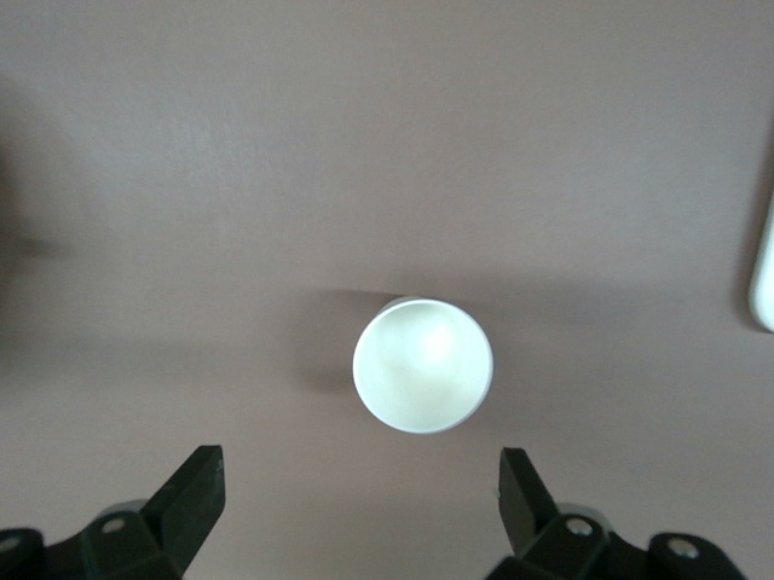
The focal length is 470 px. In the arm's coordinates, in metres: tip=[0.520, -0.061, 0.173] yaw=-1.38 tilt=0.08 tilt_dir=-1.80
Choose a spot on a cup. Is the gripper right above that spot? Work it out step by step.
Cup: at (428, 355)
Going straight down, the gripper lands at: (359, 381)
Gap right in the image ~ 0.049 m
Gap up in the image ~ -0.001 m
Image right, in the arm's axes = (cos(yaw), sin(yaw)) = (cos(-1.38), sin(-1.38)) = (0.190, -0.982)
Image up, in the arm's axes = (-sin(yaw), cos(yaw)) = (0.982, 0.190)
Move = gap right * image right + gap up * image up = 0.049 * (0.190, -0.982) + (-0.001) * (0.982, 0.190) = (0.008, -0.048) m
Target = tip + move = (0.520, -0.061) + (0.008, -0.048) = (0.528, -0.109) m
Length of the move = sqrt(0.008**2 + (-0.048)**2) = 0.049 m
Lined up (within 0.02 m)? 0.049 >= 0.02, so no
